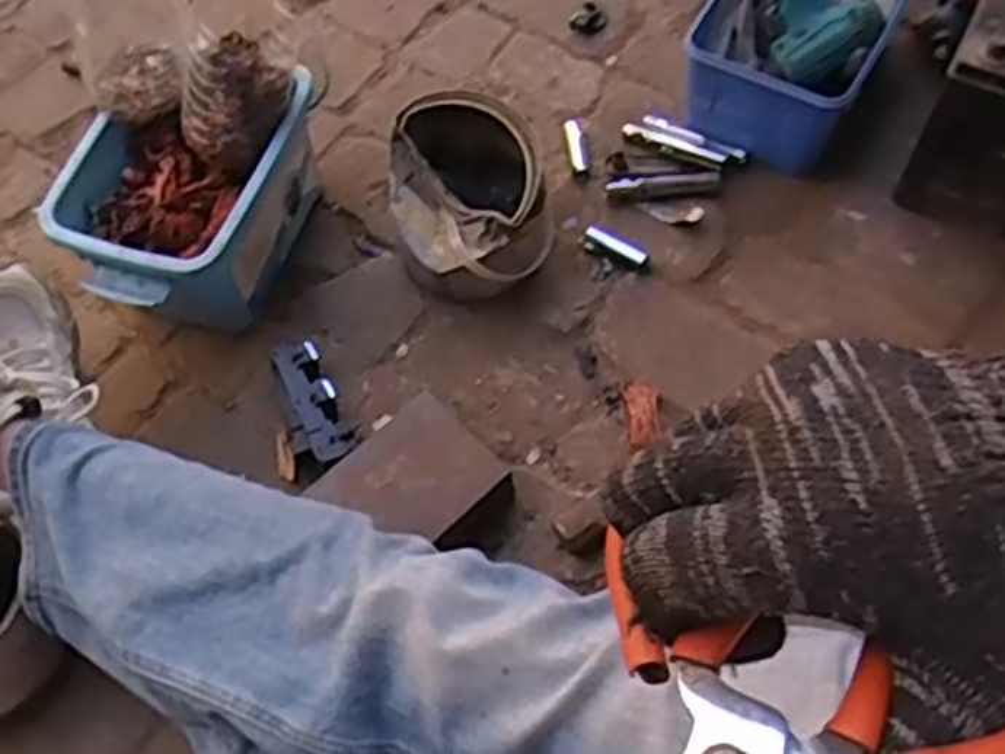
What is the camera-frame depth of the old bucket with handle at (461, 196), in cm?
94.1
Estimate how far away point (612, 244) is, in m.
0.973
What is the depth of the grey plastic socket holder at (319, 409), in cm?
92.3
